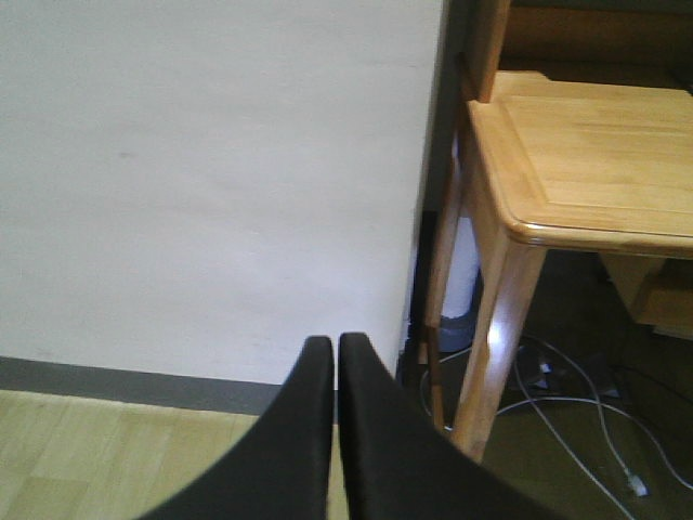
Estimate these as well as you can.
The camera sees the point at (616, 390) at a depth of 1.171m.
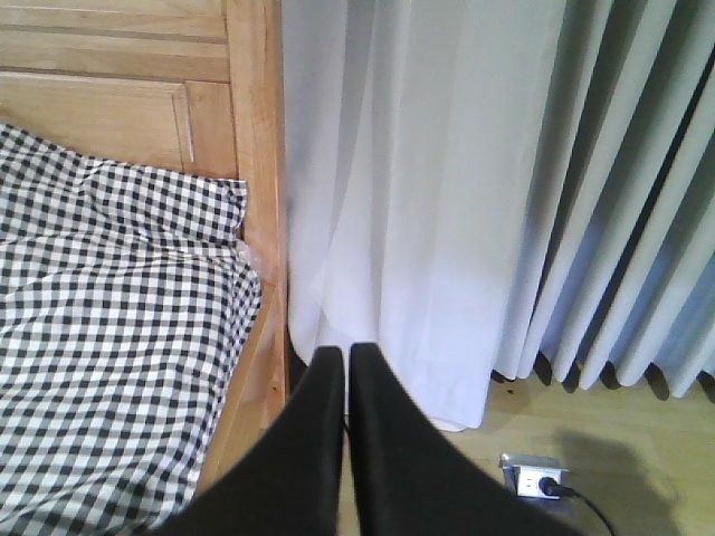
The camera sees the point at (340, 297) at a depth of 1.030m.
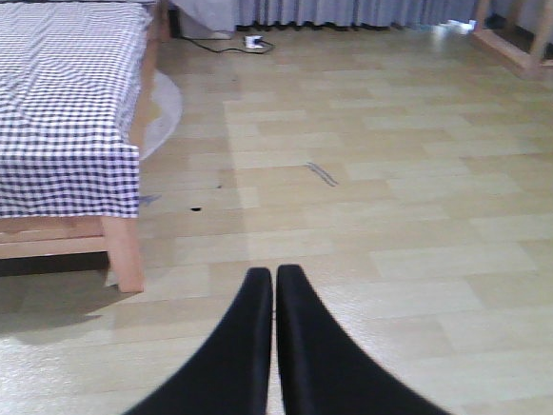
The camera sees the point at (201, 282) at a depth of 1.209m.
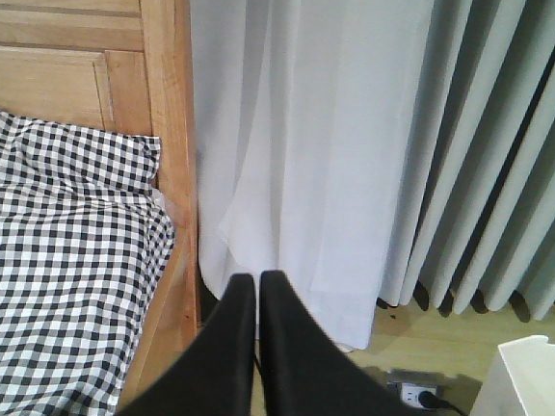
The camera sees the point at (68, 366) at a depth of 0.558m.
